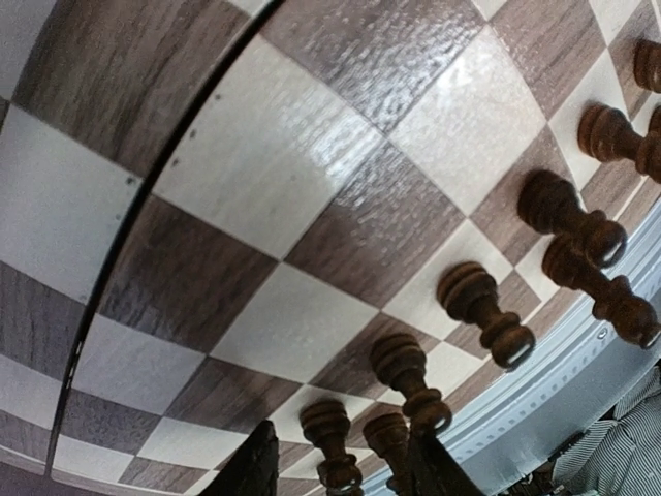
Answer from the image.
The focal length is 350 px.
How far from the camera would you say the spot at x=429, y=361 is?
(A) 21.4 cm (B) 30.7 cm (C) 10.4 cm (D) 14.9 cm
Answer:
C
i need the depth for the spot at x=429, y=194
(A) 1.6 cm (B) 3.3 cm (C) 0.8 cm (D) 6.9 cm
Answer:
D
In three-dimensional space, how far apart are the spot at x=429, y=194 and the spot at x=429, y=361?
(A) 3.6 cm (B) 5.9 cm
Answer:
B
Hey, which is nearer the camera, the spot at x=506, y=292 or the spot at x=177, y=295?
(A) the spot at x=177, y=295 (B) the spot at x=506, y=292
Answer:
A
